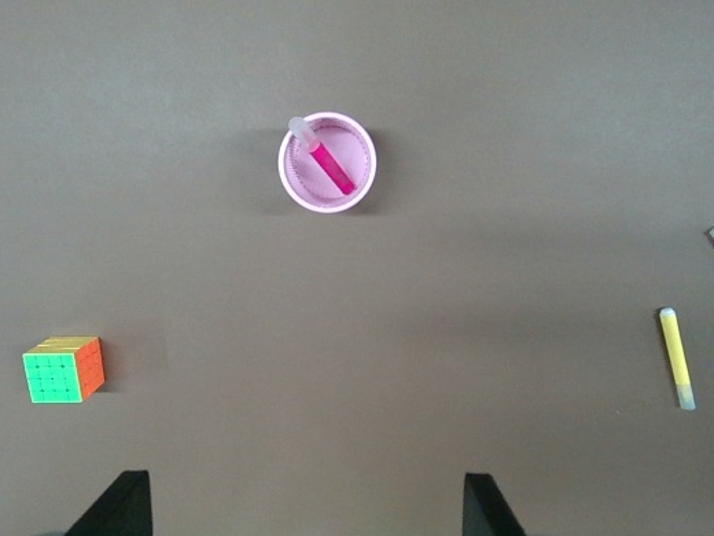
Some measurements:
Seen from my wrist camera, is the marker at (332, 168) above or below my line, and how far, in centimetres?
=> Up: 16.4 centimeters
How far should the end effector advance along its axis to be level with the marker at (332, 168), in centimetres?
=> 37.9 centimeters
